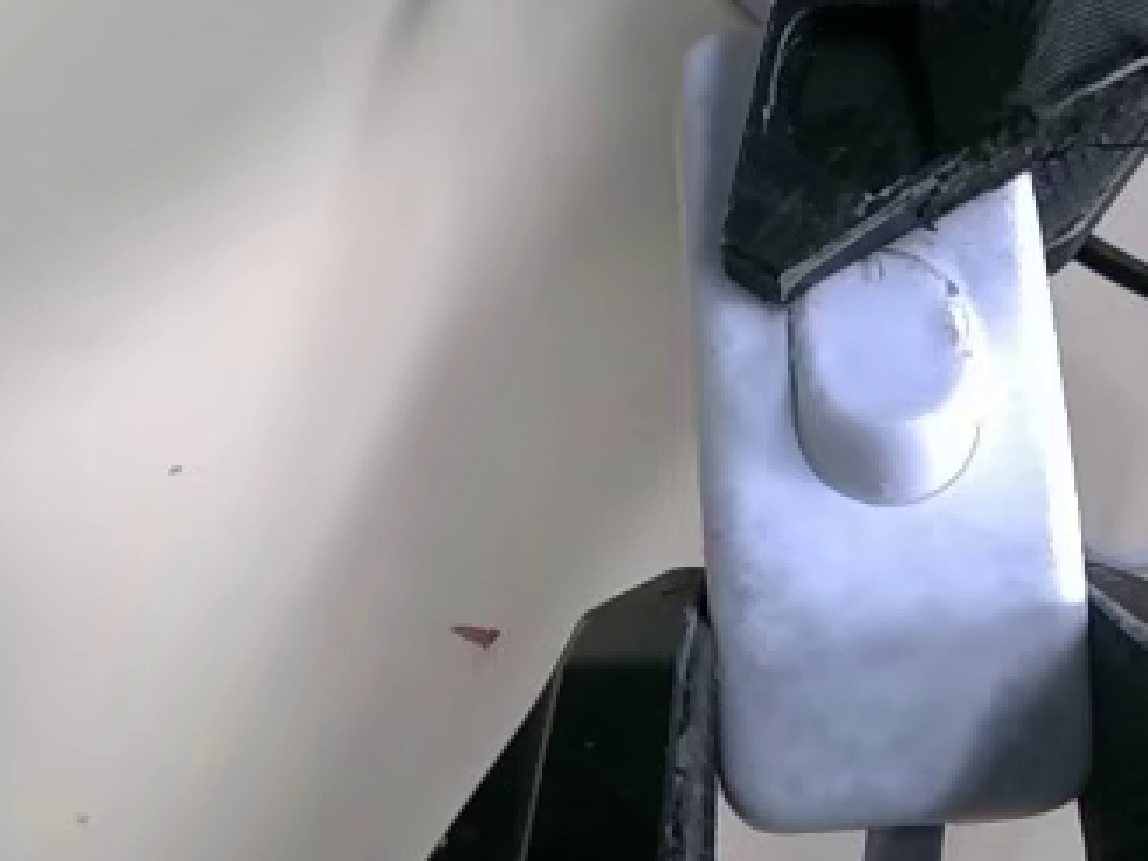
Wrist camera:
The white oblong switch — how wide is it in reality?
about 1.3 centimetres
what depth is the white oblong switch at
about 8.7 centimetres
